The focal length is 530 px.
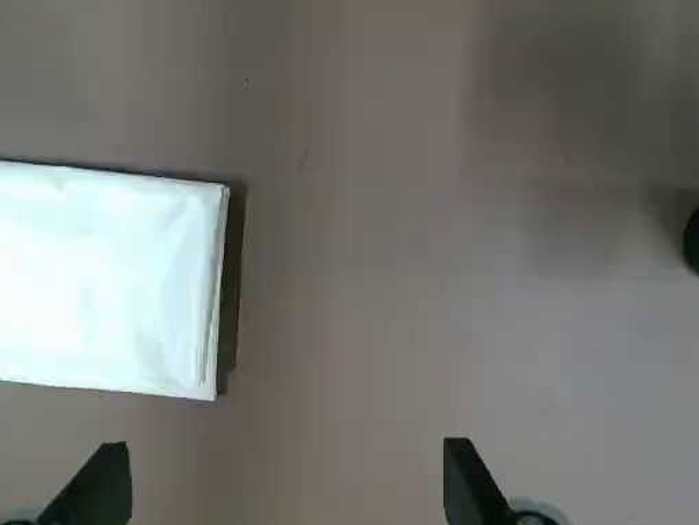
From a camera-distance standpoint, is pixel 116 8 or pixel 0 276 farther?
pixel 0 276

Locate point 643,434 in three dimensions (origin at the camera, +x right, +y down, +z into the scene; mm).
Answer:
(329, 194, 614)

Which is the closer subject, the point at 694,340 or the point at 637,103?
the point at 637,103

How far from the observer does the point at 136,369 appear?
56.9cm

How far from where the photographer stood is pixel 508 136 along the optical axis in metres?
0.547

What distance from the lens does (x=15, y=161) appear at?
0.537 meters

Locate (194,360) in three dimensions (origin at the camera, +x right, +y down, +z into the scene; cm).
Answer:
(-16.5, 10.4, 55.7)

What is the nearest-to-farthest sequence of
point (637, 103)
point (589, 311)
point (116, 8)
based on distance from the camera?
point (116, 8) → point (637, 103) → point (589, 311)

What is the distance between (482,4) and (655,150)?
230 mm

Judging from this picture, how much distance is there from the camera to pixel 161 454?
0.602m

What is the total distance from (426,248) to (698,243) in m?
0.271

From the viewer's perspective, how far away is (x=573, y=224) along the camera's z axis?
0.566 m

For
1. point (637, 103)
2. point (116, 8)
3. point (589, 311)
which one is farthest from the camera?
point (589, 311)

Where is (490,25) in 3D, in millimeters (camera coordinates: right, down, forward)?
(138, -233, 526)

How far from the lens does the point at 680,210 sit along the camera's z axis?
56.7cm

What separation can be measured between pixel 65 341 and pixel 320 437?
30.2 centimetres

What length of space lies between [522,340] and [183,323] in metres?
0.365

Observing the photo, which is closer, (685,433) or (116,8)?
(116,8)

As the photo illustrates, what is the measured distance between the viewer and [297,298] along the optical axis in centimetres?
57.3

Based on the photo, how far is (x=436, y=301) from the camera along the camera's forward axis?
577mm

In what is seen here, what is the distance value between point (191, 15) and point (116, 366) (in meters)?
0.376

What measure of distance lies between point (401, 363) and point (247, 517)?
0.852ft

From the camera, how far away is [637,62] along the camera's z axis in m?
0.538
